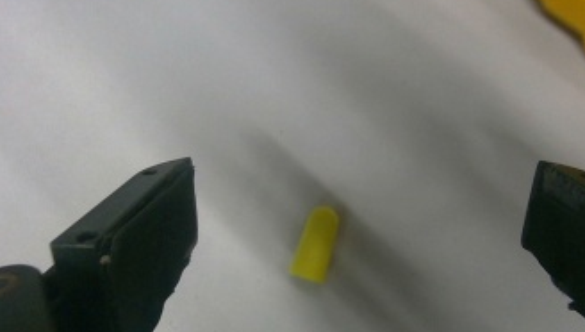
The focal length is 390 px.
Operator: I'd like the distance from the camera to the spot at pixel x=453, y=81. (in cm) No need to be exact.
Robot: I'd estimate 14cm.
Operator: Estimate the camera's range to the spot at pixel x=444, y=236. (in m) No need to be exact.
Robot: It's about 0.13m away.
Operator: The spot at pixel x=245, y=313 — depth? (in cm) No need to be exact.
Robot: About 14cm from the camera.
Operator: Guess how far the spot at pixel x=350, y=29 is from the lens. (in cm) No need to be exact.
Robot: I'd estimate 15cm.
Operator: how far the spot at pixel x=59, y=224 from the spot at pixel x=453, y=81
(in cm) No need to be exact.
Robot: It's about 16cm.
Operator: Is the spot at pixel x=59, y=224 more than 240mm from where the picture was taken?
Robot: no
